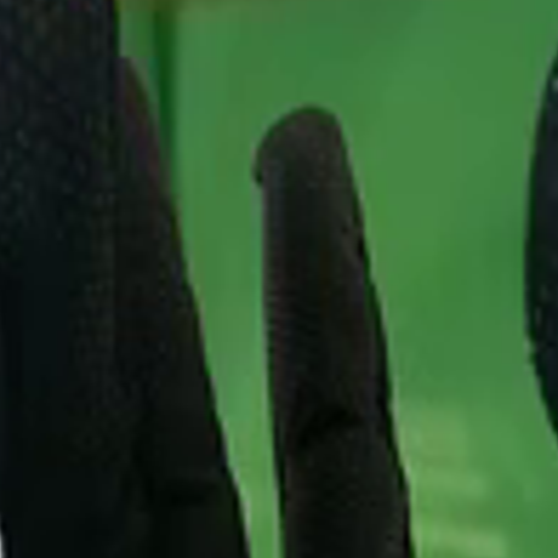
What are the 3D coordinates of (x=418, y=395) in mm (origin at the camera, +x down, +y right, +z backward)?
(115, 231, -1151)

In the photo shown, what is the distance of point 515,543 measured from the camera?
112.9 centimetres

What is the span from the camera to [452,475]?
44.98 inches

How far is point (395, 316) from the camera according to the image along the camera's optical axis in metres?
1.159

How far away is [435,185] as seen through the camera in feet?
3.780

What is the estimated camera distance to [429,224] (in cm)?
115.3

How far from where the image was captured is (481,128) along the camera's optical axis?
1.144 m

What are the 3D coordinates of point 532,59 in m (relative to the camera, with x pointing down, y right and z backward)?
(-0.194, 0.397, -1.137)

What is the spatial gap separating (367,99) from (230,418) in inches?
15.73

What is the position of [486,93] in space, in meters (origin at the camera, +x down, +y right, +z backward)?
(-0.167, 0.331, -1.144)

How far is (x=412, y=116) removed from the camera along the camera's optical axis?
45.72 inches

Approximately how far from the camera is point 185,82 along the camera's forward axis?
4.042 feet

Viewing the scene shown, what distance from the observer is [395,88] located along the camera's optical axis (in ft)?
3.828
